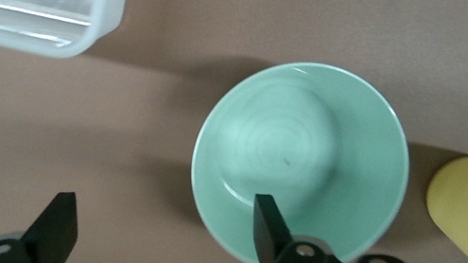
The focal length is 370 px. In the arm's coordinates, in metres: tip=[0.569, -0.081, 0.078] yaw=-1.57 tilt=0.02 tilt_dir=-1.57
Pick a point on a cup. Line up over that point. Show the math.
Cup: at (459, 206)
Going straight down, the gripper lands at: (169, 166)
Gap right in the image ≈ 0.176 m
Gap up in the image ≈ -0.020 m
Image right, in the arm's axes = (cos(yaw), sin(yaw)) = (cos(-1.57), sin(-1.57)) = (0.001, -1.000)
Image up, in the arm's axes = (-sin(yaw), cos(yaw)) = (1.000, 0.001)
Move = gap right × image right + gap up × image up = 0.176 × (0.001, -1.000) + (-0.020) × (1.000, 0.001) = (-0.020, -0.176) m
Goal = tip + move = (0.569, -0.081) + (-0.020, -0.176) = (0.549, -0.257) m
Length of the move = √((-0.020)² + (-0.176)²) = 0.177 m
Already lined up (within 0.02 m)? 0.177 ≥ 0.02, so no
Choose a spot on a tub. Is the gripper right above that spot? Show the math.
Tub: at (104, 13)
Going straight down, the gripper lands at: (169, 166)
Gap right in the image ≈ -0.020 m
Gap up in the image ≈ 0.091 m
Image right, in the arm's axes = (cos(yaw), sin(yaw)) = (cos(-1.57), sin(-1.57)) = (0.001, -1.000)
Image up, in the arm's axes = (-sin(yaw), cos(yaw)) = (1.000, 0.001)
Move = gap right × image right + gap up × image up = -0.020 × (0.001, -1.000) + 0.091 × (1.000, 0.001) = (0.091, 0.020) m
Goal = tip + move = (0.569, -0.081) + (0.091, 0.020) = (0.660, -0.061) m
Length of the move = √(0.091² + 0.020²) = 0.093 m
Lined up (within 0.02 m)? 0.093 ≥ 0.02, so no
